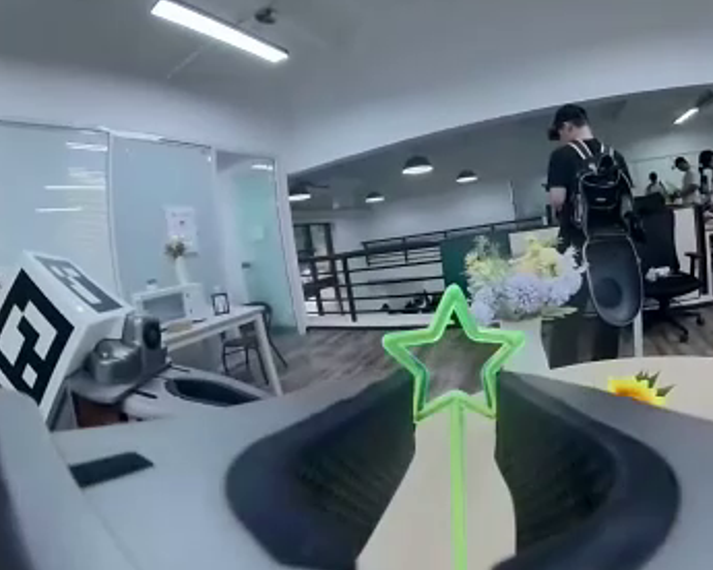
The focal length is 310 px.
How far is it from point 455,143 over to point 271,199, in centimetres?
About 255.6 centimetres apart.
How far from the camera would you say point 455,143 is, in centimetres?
About 383.0 centimetres from the camera.
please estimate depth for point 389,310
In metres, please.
About 4.104 metres from the camera.
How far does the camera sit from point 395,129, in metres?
Depth: 2.967 metres.
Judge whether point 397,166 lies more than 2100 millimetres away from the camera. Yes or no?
Yes
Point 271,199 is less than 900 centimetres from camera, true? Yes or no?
Yes
